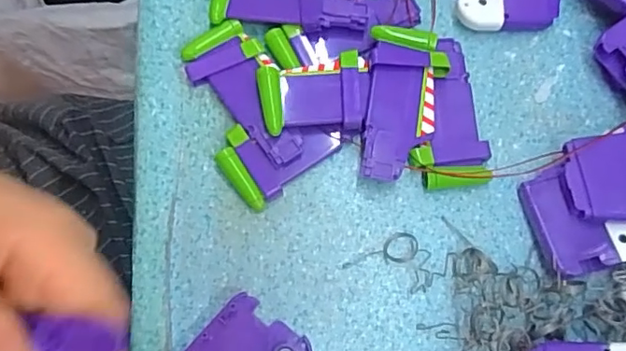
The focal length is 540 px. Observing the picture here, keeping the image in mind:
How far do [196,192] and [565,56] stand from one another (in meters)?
0.235

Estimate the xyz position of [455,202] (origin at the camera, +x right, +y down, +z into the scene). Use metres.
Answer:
(0.081, 0.015, 0.303)

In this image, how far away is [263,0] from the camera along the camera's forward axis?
1.059 ft

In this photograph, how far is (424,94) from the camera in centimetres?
30.2

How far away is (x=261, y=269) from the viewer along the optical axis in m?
0.294

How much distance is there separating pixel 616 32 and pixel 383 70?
5.34 inches

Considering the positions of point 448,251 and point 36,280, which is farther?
point 448,251

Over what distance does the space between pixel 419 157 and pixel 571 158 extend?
3.21 inches

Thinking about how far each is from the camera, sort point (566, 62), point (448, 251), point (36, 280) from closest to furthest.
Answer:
point (36, 280) < point (448, 251) < point (566, 62)

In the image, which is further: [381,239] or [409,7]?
[409,7]

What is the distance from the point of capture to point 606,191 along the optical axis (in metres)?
0.278

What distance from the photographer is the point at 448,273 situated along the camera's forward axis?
0.292 meters

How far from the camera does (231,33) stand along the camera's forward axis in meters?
0.320

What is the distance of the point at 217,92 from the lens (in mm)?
313

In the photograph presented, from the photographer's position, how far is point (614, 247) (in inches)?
10.87

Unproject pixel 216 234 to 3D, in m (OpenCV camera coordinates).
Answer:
(-0.052, 0.033, 0.299)

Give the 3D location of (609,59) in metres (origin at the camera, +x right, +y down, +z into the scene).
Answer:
(0.171, -0.067, 0.305)

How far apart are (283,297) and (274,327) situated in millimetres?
16

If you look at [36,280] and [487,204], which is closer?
[36,280]

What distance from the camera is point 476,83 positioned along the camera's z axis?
32.2 centimetres

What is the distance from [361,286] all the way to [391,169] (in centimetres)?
6.5

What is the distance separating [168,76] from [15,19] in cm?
48.5

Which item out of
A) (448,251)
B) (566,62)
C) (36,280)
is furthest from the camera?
(566,62)
